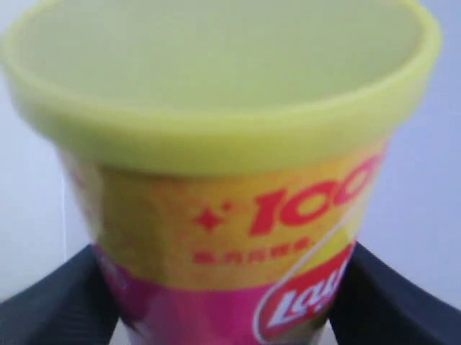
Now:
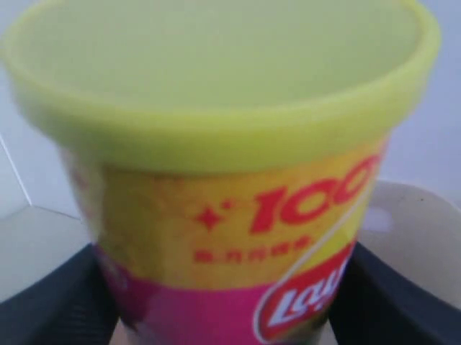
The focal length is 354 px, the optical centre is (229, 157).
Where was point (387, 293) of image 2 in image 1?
on the gripper
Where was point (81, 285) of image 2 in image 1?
on the gripper
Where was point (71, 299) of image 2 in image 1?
on the gripper
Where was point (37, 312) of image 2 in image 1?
on the gripper
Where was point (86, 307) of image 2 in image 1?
on the gripper
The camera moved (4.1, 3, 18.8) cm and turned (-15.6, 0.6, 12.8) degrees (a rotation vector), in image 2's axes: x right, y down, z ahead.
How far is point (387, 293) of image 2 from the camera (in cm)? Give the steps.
In image 1: it moves with the camera, so can't triangulate
Depth by eye ≈ 7.3 cm
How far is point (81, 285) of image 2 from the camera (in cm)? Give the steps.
In image 1: it moves with the camera, so can't triangulate
Depth by eye ≈ 7.8 cm
